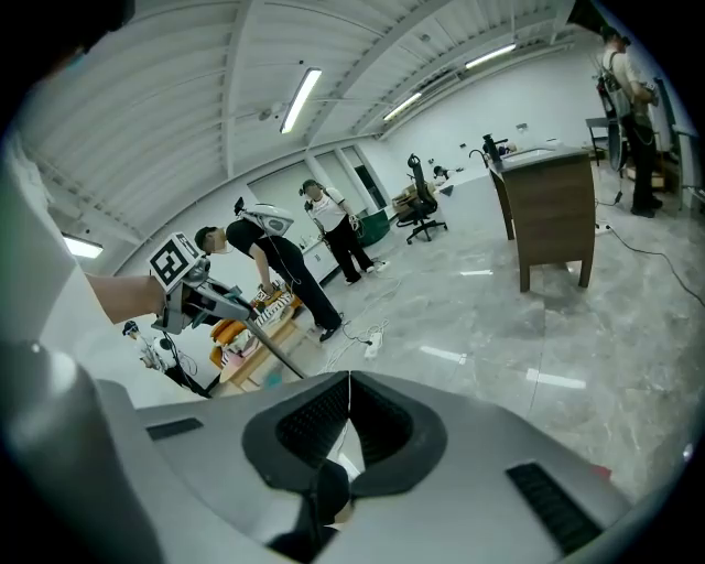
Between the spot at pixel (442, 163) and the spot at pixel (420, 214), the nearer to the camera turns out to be the spot at pixel (420, 214).
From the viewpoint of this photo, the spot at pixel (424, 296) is 1.3 m away.
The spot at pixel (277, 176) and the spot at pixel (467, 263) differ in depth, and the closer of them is the spot at pixel (467, 263).
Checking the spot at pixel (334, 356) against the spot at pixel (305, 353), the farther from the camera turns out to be the spot at pixel (305, 353).
